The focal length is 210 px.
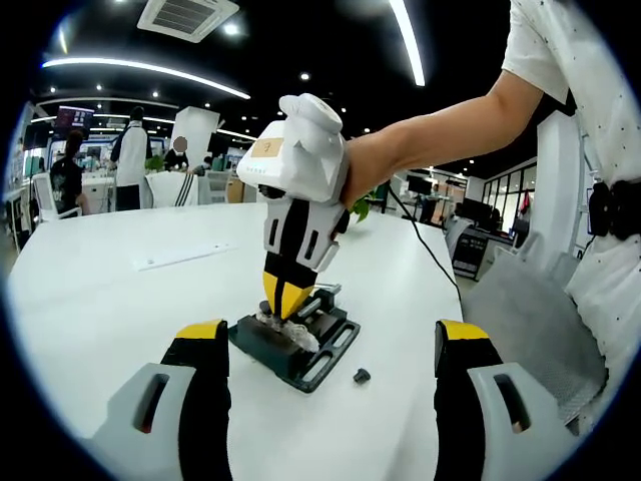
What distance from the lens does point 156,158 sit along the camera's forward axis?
88.72 inches

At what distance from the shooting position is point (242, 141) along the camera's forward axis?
5680 mm

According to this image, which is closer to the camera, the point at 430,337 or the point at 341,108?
the point at 430,337

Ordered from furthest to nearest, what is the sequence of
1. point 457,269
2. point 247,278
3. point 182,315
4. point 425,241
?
point 457,269
point 425,241
point 247,278
point 182,315

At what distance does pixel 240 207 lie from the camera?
1112 millimetres

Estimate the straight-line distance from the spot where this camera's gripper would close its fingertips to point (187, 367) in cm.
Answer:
8.3

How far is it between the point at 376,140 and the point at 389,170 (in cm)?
3.3

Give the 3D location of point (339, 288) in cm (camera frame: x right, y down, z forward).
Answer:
(2.0, 9.7, 36.1)

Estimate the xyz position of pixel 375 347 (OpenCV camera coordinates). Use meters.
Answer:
(0.070, 0.169, 0.273)

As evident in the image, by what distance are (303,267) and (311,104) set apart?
0.139 meters

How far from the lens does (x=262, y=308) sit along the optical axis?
0.734ft

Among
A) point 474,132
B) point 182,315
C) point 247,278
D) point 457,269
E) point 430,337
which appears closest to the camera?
point 474,132

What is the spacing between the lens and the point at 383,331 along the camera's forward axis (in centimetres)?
31.4

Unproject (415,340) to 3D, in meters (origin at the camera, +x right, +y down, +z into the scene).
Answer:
(0.143, 0.176, 0.293)

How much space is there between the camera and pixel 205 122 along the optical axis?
14.978ft

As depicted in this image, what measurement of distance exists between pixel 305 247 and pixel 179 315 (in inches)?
9.40

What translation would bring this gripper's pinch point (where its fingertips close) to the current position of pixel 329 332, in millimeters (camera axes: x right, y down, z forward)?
(-2, 75, 146)

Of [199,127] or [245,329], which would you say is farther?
[199,127]

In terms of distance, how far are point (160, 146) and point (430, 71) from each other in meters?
6.409

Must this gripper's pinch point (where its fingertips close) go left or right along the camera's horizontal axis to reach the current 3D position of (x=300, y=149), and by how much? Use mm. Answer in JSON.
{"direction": "left", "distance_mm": 22}

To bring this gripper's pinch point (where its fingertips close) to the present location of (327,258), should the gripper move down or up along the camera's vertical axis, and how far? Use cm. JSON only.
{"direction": "up", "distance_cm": 3.5}

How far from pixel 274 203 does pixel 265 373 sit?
194 millimetres

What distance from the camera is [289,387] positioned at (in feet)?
0.611

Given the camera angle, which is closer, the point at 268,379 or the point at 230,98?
the point at 268,379

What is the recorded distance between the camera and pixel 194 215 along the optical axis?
79.8 cm

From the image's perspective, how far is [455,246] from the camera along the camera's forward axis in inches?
101.27

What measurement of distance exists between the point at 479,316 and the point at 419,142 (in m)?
0.362
